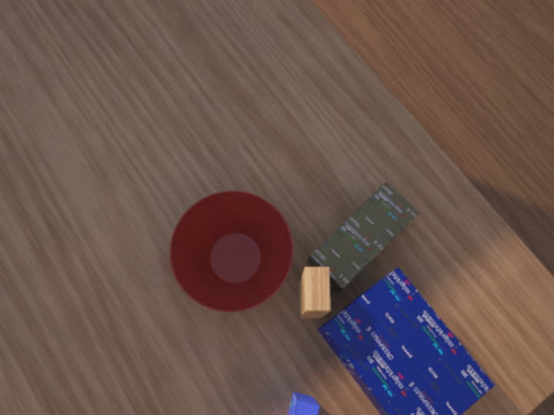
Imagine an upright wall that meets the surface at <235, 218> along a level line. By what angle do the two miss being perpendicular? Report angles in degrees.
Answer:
53
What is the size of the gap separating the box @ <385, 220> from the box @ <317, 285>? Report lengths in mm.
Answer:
7
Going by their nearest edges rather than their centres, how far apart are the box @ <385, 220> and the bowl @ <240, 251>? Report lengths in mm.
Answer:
18
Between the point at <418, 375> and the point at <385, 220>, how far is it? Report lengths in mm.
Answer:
156
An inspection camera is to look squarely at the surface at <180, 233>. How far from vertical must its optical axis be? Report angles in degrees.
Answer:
59
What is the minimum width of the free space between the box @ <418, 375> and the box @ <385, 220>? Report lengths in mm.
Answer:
16
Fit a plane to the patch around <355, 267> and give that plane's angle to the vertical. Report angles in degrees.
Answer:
90
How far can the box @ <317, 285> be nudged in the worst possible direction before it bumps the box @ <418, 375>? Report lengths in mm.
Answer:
7
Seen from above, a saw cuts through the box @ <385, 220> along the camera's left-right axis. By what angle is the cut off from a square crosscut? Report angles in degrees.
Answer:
47
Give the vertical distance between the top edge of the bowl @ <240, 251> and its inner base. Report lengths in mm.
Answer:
48
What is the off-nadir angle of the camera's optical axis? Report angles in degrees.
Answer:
16
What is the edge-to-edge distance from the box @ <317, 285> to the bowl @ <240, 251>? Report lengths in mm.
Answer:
13
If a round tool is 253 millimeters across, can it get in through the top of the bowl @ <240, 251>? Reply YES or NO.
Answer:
NO.
